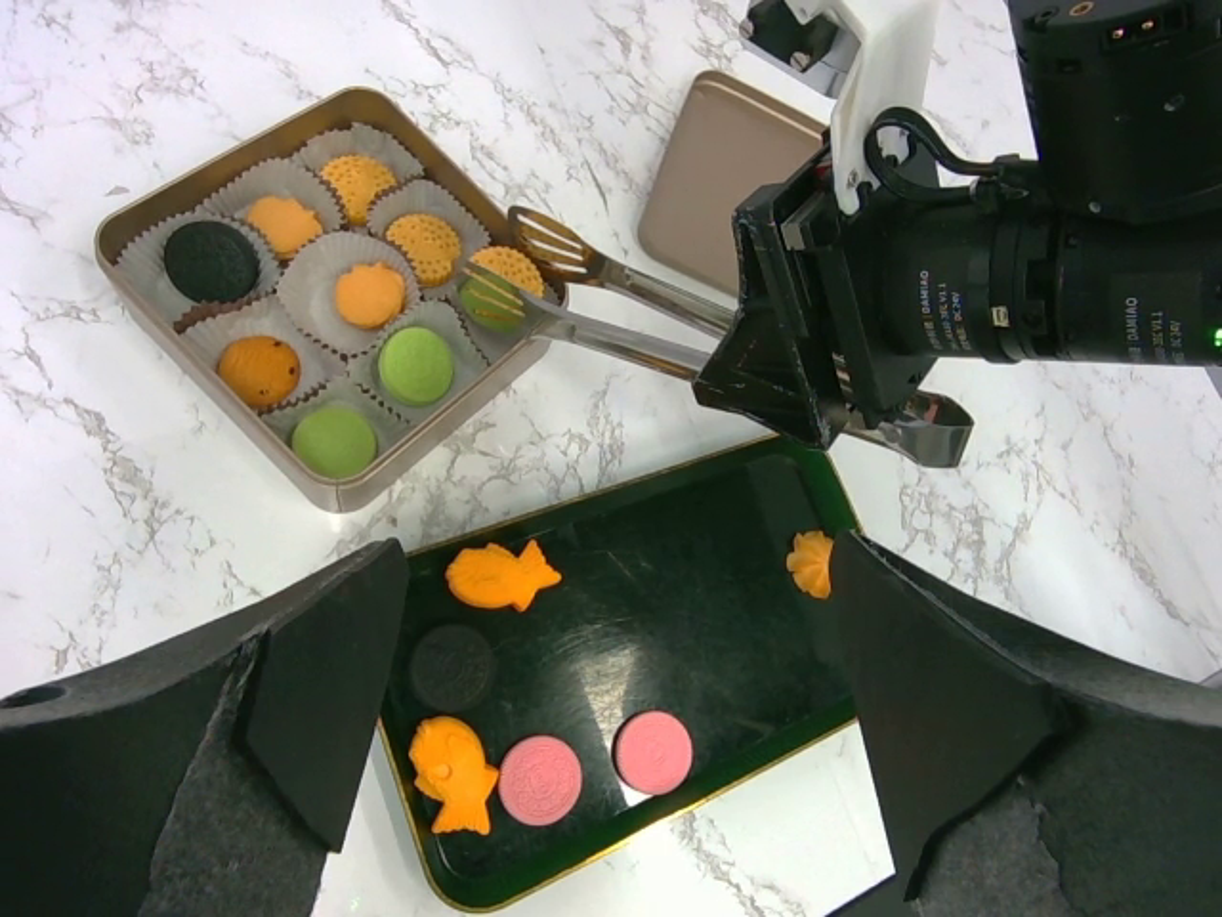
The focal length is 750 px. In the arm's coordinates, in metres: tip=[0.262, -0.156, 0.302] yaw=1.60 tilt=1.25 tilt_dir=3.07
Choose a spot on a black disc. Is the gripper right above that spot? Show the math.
Black disc: pixel (451, 658)
Going straight down, the gripper lands at: (471, 670)
Error right in the picture ≈ -0.011 m
Error up in the picture ≈ 0.006 m
Picture right, in the arm's axes = (cos(yaw), sin(yaw)) = (cos(1.60), sin(1.60)) = (-0.029, 1.000)
Picture up, in the arm's axes = (-sin(yaw), cos(yaw)) = (-1.000, -0.029)
Move = error right × picture right + error up × picture up = -0.011 × (-0.029, 1.000) + 0.006 × (-1.000, -0.029) = (-0.006, -0.011) m
Target = tip + move = (0.262, -0.156) + (-0.006, -0.011) = (0.256, -0.167) m
Distance to move = √((-0.006)² + (-0.011)²) = 0.013 m
Lined up (within 0.02 m)? 0.013 < 0.02, so yes
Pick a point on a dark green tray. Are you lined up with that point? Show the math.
Dark green tray: pixel (676, 612)
Going straight down, the gripper lands at: (471, 670)
Error right in the picture ≈ 0.121 m
Error up in the picture ≈ 0.037 m
Picture right, in the arm's axes = (cos(yaw), sin(yaw)) = (cos(1.60), sin(1.60)) = (-0.029, 1.000)
Picture up, in the arm's axes = (-sin(yaw), cos(yaw)) = (-1.000, -0.029)
Move = error right × picture right + error up × picture up = 0.121 × (-0.029, 1.000) + 0.037 × (-1.000, -0.029) = (-0.041, 0.120) m
Target = tip + move = (0.262, -0.156) + (-0.041, 0.120) = (0.221, -0.036) m
Distance to move = √((-0.041)² + 0.120²) = 0.127 m
Lined up (within 0.02 m)? 0.127 ≥ 0.02, so no
